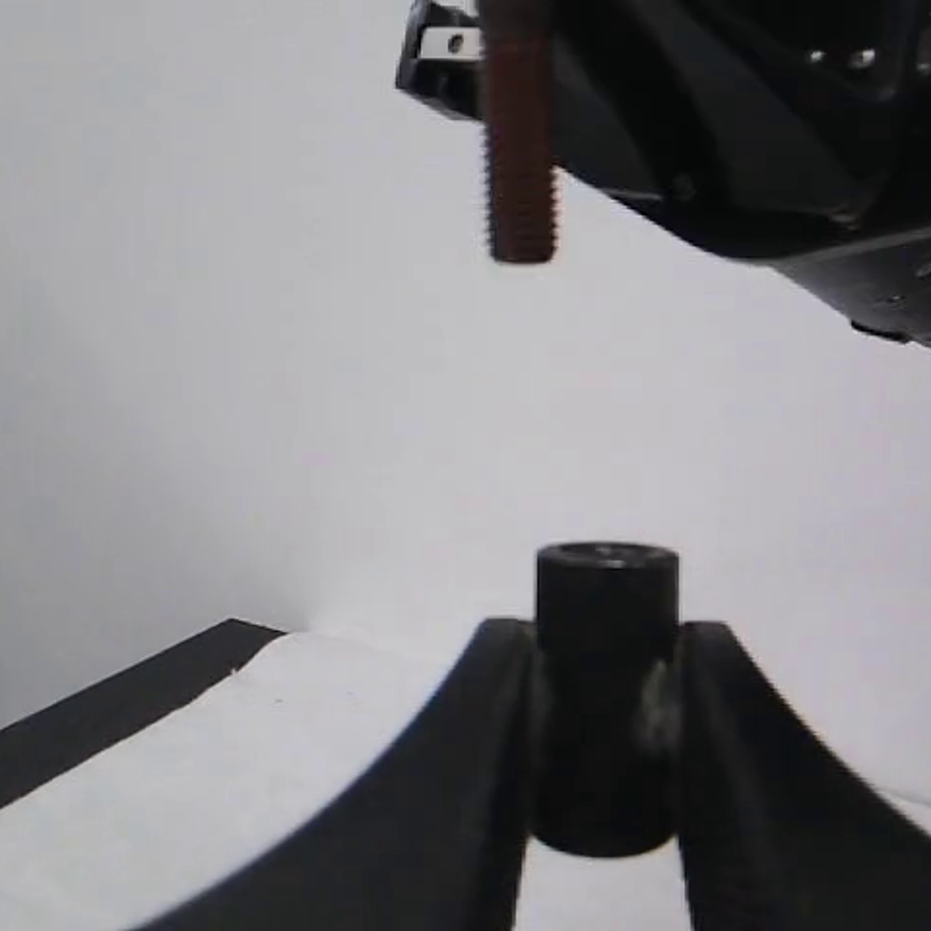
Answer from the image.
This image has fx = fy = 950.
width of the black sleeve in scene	0.6 inches.
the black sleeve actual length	1.3 inches.
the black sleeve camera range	4.1 inches.
